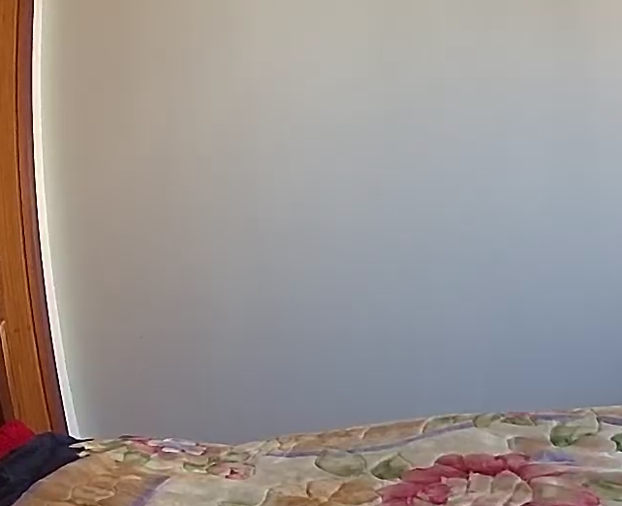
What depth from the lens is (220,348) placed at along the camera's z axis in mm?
2002

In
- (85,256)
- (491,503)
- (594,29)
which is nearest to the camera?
(491,503)

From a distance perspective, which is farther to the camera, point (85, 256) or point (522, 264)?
point (85, 256)

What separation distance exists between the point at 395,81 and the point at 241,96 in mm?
420

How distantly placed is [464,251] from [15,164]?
1315 millimetres

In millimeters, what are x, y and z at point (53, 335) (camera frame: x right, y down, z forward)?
(-784, 208, 2082)

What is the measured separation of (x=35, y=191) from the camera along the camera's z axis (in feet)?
6.83

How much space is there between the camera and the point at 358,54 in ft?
6.22

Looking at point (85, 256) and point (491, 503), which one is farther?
point (85, 256)

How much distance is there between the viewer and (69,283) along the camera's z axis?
6.941ft

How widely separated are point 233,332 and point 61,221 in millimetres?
653

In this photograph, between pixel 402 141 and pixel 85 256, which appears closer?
pixel 402 141

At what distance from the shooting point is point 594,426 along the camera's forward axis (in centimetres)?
98.1

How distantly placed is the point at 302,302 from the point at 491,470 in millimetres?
1095

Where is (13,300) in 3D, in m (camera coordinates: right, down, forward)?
(-0.852, 0.090, 1.930)

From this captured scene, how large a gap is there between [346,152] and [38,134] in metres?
0.97

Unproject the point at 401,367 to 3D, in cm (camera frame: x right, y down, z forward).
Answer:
(23.9, 30.3, 188.1)

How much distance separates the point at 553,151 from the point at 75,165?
4.468 ft

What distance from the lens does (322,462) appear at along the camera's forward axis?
3.333ft

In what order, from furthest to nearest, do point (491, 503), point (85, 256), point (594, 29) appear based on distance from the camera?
point (85, 256), point (594, 29), point (491, 503)

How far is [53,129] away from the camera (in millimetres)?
2118

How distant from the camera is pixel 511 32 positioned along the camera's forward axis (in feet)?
5.91

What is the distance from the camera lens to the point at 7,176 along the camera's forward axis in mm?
1964
